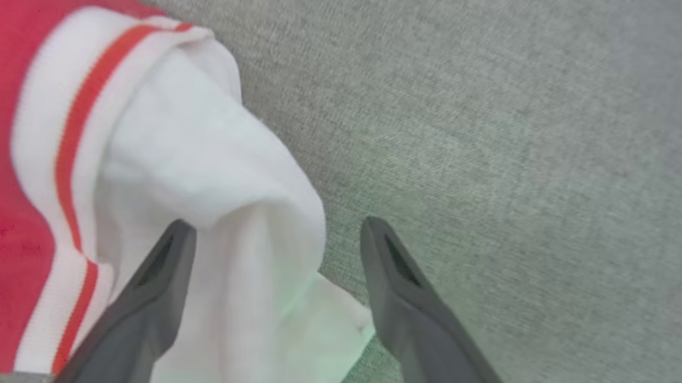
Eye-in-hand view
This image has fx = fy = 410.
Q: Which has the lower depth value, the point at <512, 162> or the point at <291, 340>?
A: point at <291, 340>
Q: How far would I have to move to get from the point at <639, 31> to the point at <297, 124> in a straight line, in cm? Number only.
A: 13.2
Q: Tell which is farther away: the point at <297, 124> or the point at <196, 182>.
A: point at <297, 124>
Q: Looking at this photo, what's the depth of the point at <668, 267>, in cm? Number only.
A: 16.0
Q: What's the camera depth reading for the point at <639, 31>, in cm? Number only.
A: 16.2
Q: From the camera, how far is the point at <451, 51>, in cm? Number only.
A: 14.1
